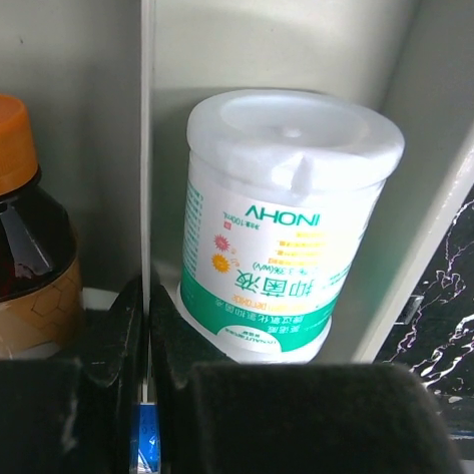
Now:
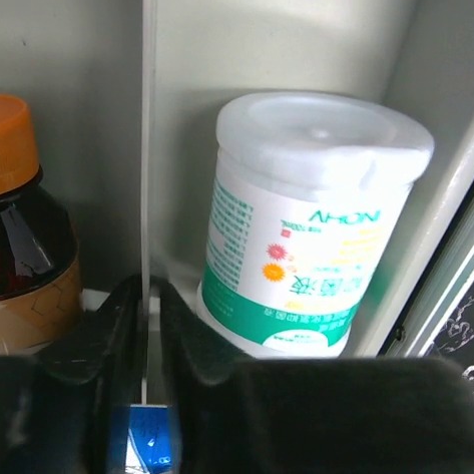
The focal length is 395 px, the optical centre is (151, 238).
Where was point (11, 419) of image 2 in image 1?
on the gripper
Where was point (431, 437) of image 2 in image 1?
on the gripper
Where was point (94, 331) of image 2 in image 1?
on the gripper
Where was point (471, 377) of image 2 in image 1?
on the gripper
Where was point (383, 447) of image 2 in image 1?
on the gripper
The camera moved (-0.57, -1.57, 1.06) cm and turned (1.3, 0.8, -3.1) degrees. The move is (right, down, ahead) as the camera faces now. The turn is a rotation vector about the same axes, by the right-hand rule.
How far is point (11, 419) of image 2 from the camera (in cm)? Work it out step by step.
Match in image 1: it moves with the camera, so can't triangulate
Estimated depth ≈ 3.2 cm
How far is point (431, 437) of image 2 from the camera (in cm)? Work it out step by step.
Match in image 1: it moves with the camera, so can't triangulate
Estimated depth ≈ 2.9 cm
